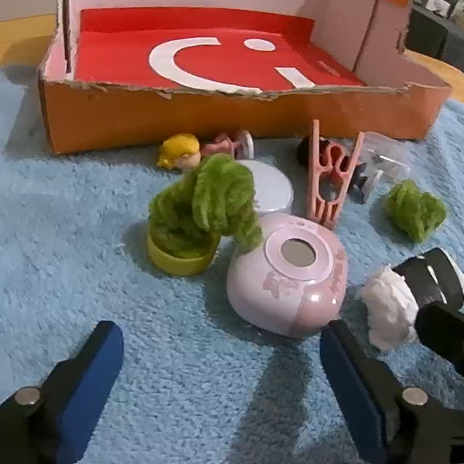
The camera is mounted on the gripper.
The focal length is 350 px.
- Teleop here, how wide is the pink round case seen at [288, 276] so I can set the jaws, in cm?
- Something like 4.2 centimeters.
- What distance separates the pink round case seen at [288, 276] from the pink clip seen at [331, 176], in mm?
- About 84 millimeters apart.
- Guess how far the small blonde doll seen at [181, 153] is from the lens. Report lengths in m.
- Close to 0.174 meters.
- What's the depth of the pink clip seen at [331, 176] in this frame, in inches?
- 7.0 inches.
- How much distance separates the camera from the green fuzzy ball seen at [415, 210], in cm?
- 16.5 centimeters from the camera.
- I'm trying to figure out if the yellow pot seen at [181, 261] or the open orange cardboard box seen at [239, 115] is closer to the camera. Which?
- the yellow pot
